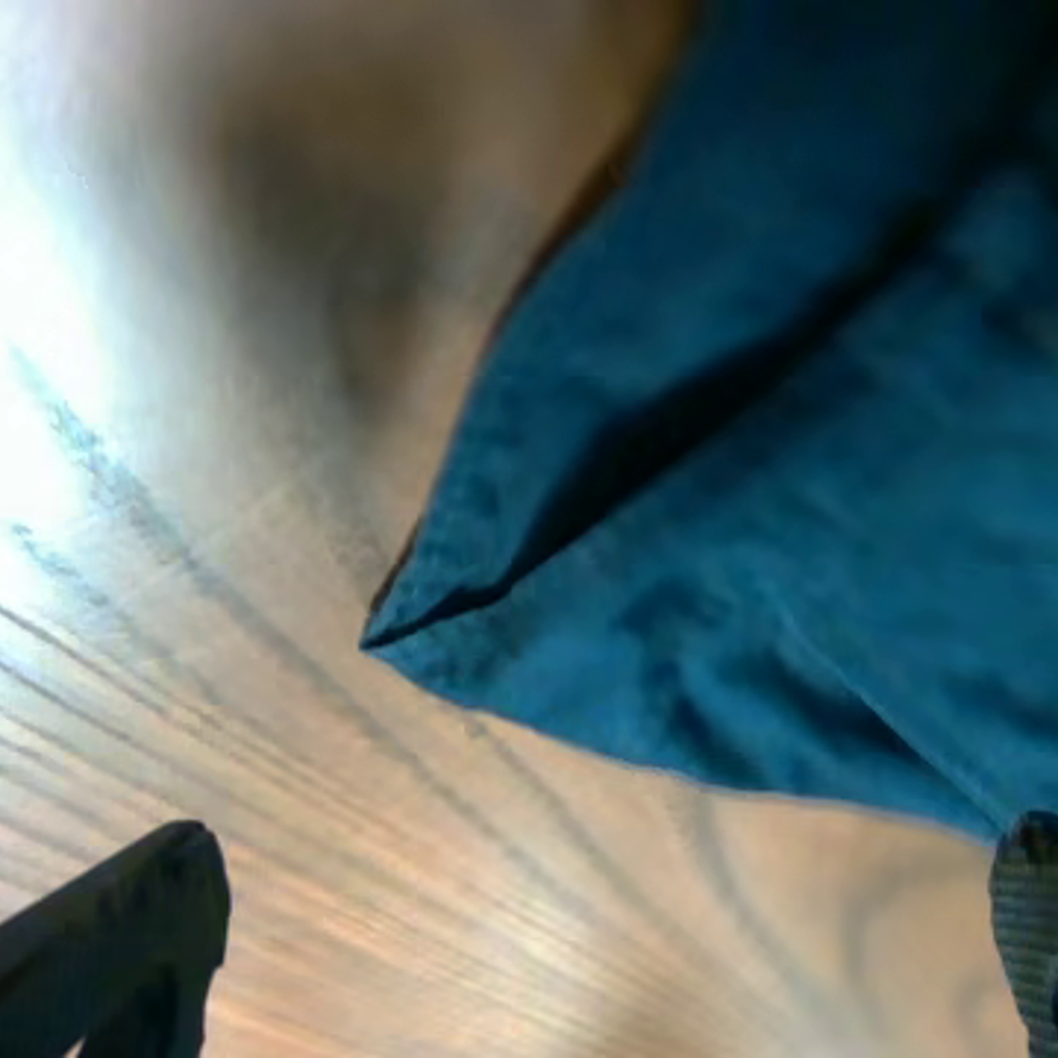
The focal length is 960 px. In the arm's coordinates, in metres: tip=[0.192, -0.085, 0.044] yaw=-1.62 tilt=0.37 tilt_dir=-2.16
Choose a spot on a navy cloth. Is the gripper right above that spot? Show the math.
Navy cloth: pixel (988, 504)
Spot straight below the gripper: (478, 531)
Offset right in the image ≈ 0.087 m
Offset up in the image ≈ -0.010 m, ignoring height (the point only appears above the landing spot because of the viewpoint)
Image right, in the arm's axes = (cos(yaw), sin(yaw)) = (cos(-1.62), sin(-1.62)) = (-0.049, -0.999)
Image up, in the arm's axes = (-sin(yaw), cos(yaw)) = (0.999, -0.049)
Move = offset right × image right + offset up × image up = 0.087 × (-0.049, -0.999) + (-0.010) × (0.999, -0.049) = (-0.014, -0.086) m
New position = tip + move = (0.192, -0.085) + (-0.014, -0.086) = (0.178, -0.171) m
Distance to move = √((-0.014)² + (-0.086)²) = 0.087 m
Lined up (within 0.02 m)? 0.087 ≥ 0.02, so no
